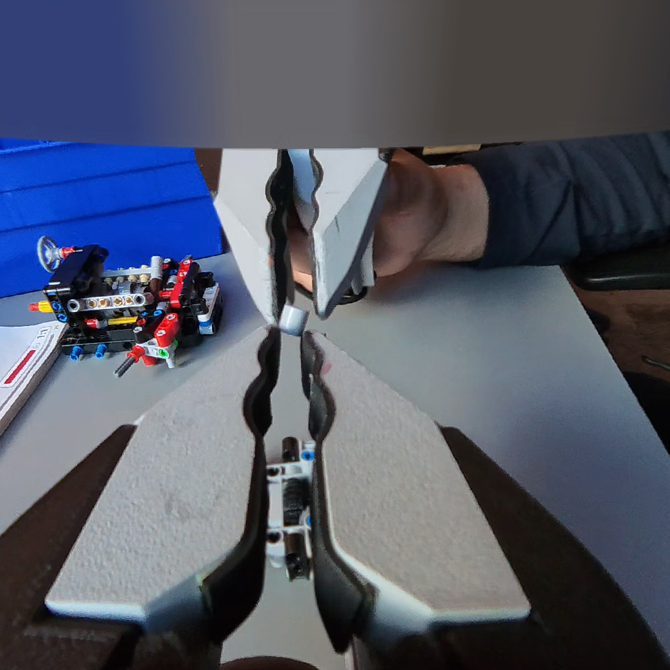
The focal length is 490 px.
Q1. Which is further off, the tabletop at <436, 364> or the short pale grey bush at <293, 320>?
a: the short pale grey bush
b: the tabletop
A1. b

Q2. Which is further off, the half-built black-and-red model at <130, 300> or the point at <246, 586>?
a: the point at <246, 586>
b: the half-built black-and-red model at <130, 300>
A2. b

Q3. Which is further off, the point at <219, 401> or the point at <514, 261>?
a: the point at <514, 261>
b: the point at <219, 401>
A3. a

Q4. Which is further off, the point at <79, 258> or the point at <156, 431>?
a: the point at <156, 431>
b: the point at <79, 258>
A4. b

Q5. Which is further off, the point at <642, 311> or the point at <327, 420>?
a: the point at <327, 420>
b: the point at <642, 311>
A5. b

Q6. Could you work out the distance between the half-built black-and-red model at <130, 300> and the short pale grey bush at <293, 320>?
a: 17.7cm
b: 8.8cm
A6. a

